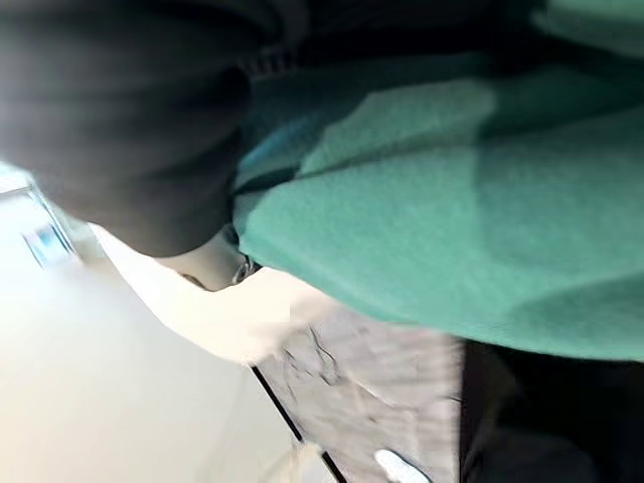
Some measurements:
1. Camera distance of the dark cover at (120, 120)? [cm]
Its depth is about 5.2cm.
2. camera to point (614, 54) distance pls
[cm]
That's 6.6cm.
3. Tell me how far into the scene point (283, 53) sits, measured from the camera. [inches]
3.6in from the camera.
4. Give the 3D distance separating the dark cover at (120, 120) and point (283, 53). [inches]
My estimate is 2.4in.
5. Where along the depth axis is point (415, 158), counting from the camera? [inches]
I'd estimate 2.9in.
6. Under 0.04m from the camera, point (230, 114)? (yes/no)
no
